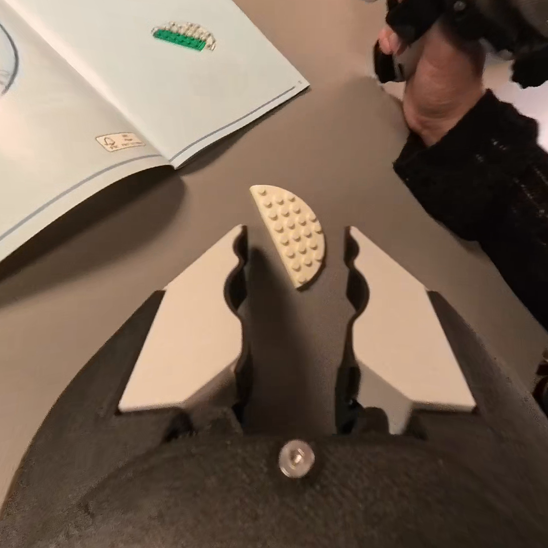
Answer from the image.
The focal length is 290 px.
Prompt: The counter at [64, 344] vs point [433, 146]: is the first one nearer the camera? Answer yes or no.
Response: yes

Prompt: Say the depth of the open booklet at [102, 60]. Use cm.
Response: It's roughly 15.8 cm from the lens.

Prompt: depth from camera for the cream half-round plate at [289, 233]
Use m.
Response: Approximately 0.170 m.

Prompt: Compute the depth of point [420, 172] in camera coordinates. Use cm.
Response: It's about 20.8 cm away.

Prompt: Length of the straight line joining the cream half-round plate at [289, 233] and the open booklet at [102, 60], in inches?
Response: I'd say 5.3 in.

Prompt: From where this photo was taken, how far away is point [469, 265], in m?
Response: 0.219 m, roughly.

